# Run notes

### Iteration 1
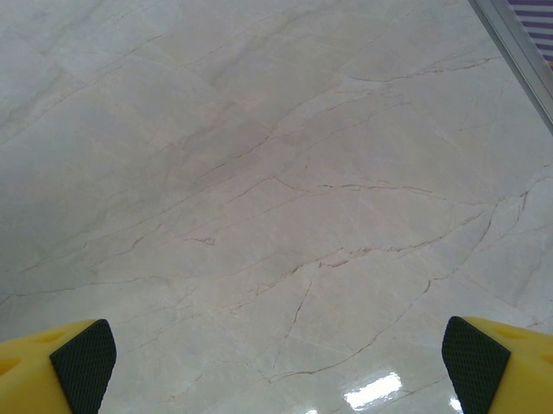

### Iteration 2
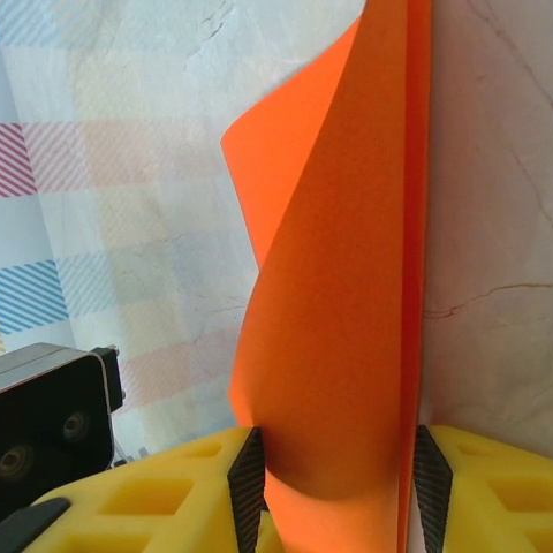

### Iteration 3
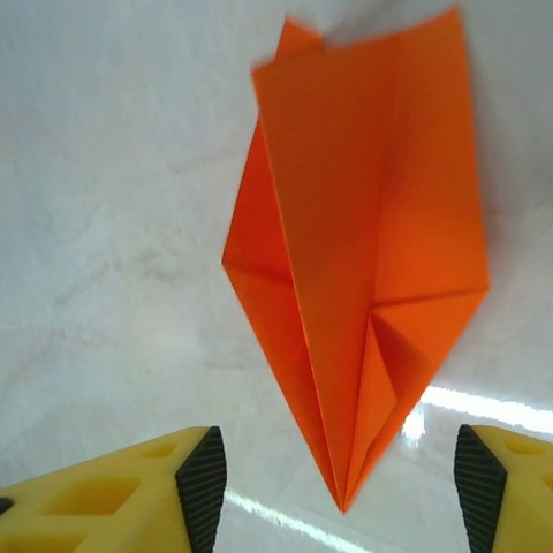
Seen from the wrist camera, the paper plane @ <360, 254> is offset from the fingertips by 8 mm to the right.
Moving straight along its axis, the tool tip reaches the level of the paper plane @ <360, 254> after 83 mm.
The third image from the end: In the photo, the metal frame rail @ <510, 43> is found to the right of the gripper.
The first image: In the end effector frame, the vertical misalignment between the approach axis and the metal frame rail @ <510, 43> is 72 mm up.
